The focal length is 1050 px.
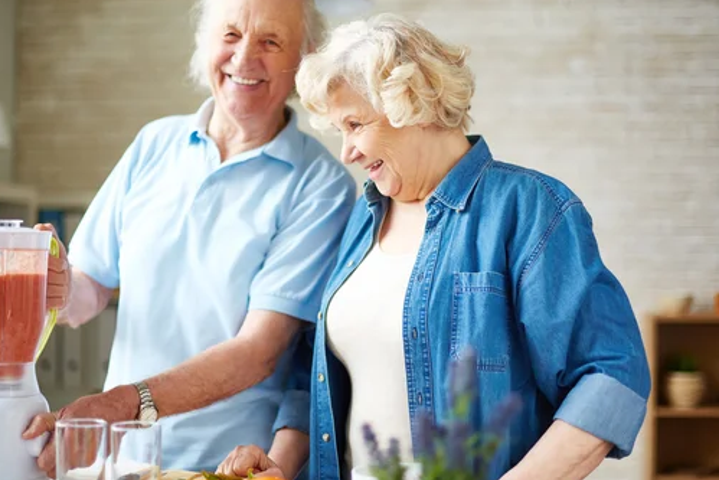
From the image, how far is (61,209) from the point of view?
174 inches

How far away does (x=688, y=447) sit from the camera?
5.13 meters

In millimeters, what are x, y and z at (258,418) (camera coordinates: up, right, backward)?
(-349, -197, -2041)

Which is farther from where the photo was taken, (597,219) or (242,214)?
(597,219)

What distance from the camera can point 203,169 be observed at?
2.13m

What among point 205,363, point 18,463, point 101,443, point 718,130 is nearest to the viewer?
point 101,443

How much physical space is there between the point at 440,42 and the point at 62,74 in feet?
12.7

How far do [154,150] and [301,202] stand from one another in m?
0.37

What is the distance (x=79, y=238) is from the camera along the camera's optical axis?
225 centimetres

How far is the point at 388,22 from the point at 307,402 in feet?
2.44

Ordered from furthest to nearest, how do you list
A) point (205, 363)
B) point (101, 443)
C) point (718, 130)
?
point (718, 130) > point (205, 363) > point (101, 443)

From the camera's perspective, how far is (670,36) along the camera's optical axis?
16.9 ft

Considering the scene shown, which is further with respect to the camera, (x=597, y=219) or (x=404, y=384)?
(x=597, y=219)

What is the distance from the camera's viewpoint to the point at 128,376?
2080 mm

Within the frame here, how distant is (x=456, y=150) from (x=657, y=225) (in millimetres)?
3606

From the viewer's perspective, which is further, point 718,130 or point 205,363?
point 718,130

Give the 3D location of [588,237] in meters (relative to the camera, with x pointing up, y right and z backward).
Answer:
(0.00, 0.36, -1.65)

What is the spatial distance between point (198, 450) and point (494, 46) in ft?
11.9

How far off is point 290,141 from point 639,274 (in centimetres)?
342

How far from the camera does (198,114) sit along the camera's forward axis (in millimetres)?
2178

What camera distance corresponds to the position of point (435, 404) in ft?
5.57

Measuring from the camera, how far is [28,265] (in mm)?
1641

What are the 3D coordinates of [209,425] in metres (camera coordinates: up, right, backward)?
(-0.36, -0.29, -2.02)
